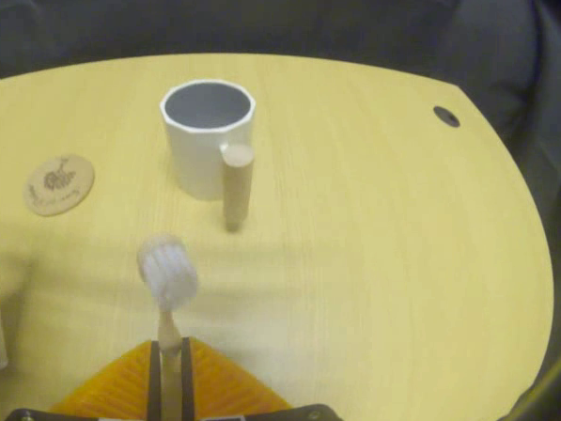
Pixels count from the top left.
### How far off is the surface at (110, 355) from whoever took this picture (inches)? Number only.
7.6

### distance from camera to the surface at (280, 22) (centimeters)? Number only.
52.8

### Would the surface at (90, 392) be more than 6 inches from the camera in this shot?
No

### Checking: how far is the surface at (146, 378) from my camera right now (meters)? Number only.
0.091

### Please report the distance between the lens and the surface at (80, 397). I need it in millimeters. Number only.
66

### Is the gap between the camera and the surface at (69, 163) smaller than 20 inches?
Yes

